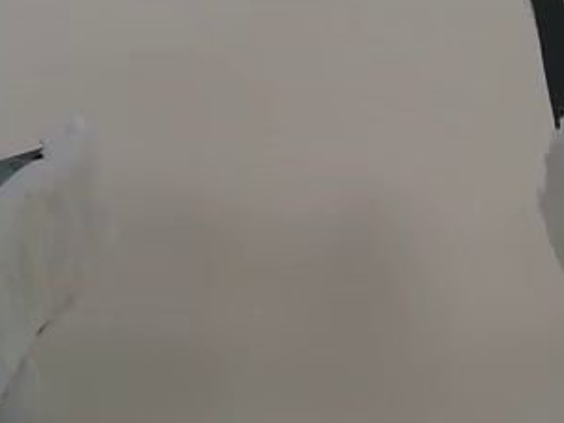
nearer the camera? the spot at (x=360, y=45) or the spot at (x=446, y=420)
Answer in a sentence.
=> The spot at (x=446, y=420) is closer.
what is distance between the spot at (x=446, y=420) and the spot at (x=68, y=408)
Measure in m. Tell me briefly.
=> Around 0.144 m, point to point.
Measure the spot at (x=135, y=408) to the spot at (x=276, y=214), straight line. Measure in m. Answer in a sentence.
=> It comes to 0.102 m.
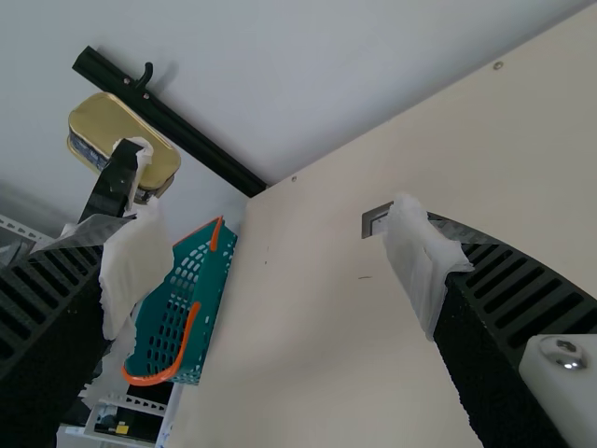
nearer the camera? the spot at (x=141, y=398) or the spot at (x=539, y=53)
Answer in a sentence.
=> The spot at (x=539, y=53) is closer.
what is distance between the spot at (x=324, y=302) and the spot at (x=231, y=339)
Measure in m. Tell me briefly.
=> Around 0.227 m, point to point.
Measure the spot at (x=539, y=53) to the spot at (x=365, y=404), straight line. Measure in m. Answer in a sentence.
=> It comes to 0.534 m.
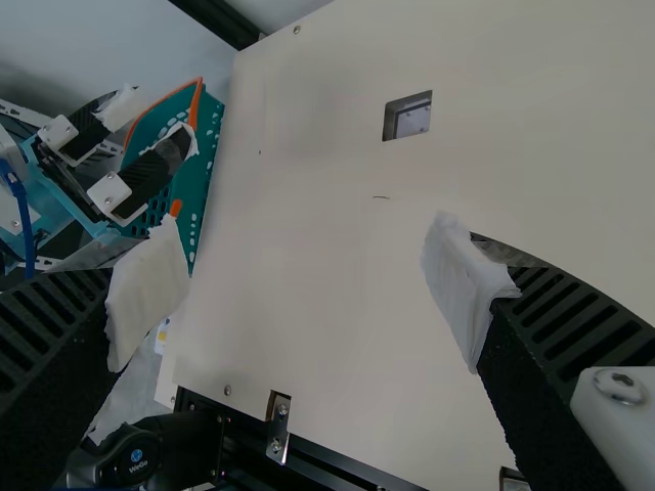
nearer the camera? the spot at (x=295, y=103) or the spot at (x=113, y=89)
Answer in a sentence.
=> The spot at (x=295, y=103) is closer.
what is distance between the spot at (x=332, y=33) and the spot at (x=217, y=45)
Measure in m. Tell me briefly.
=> Around 0.346 m, point to point.
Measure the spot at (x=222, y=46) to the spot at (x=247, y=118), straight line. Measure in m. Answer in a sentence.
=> It comes to 0.246 m.
